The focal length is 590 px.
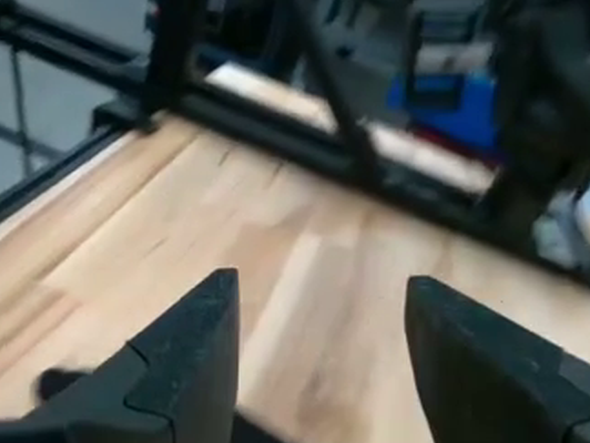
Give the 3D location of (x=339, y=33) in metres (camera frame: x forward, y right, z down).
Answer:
(2.523, 0.190, -0.812)

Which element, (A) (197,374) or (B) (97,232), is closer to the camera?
(A) (197,374)

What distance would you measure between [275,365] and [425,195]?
0.267 meters

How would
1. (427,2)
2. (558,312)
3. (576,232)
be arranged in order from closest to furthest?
(427,2)
(558,312)
(576,232)

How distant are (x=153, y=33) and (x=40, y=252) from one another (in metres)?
0.260

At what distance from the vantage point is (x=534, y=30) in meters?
0.256

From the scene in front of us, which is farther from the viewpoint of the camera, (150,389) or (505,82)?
(505,82)

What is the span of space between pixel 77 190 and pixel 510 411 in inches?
16.36

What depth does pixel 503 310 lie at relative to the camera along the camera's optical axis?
49.3 cm

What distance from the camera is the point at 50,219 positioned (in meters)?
0.403

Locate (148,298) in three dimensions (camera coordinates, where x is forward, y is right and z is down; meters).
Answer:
(0.376, -0.094, 0.049)

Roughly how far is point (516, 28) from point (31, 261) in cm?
30.6

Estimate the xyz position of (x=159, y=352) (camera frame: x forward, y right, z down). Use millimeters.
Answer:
(72, -17, 16)

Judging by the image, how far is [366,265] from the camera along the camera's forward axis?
0.484 metres

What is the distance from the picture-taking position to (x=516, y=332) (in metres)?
0.083

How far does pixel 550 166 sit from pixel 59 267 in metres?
0.408

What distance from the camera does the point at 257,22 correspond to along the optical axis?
2362 mm

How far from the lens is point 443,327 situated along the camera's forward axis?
8.9 cm

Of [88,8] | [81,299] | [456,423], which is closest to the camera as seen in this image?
[456,423]

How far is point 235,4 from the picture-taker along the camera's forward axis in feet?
7.708

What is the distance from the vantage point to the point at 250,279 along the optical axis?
16.66 inches

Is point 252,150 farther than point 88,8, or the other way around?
point 88,8

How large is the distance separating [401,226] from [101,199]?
0.269 metres
